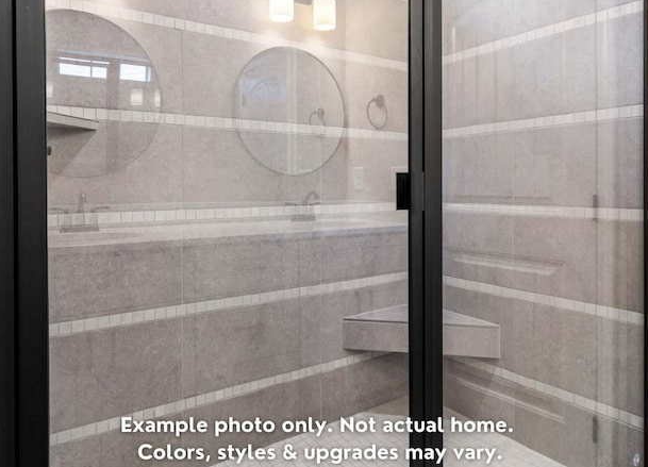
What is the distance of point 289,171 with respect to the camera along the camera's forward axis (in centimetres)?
110

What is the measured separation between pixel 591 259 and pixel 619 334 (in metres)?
0.30

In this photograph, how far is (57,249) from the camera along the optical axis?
2.84ft

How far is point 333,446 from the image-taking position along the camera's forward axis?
3.86 ft

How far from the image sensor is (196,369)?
1000mm

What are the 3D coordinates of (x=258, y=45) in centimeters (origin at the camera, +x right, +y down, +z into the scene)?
(-13, -38, 105)

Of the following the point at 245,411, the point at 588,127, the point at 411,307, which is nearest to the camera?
the point at 245,411

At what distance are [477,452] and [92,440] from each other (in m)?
0.95

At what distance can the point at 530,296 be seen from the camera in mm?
1442

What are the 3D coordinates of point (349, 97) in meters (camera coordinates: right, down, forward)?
(0.06, -0.31, 1.18)

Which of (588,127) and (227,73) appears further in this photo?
(588,127)

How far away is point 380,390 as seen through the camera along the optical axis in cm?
124

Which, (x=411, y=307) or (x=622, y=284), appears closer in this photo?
(x=411, y=307)

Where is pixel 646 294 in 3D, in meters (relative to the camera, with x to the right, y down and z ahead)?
(1.07, 0.20, 1.71)

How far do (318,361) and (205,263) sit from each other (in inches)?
13.9

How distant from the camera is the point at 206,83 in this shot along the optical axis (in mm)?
991

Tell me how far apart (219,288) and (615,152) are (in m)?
1.34

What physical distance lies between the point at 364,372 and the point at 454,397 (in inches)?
10.7

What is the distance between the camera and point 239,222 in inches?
41.0

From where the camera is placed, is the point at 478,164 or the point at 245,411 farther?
the point at 478,164

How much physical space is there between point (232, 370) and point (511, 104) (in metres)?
0.99

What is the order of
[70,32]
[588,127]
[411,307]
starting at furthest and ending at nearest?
[588,127]
[411,307]
[70,32]

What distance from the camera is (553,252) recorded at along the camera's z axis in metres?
1.49
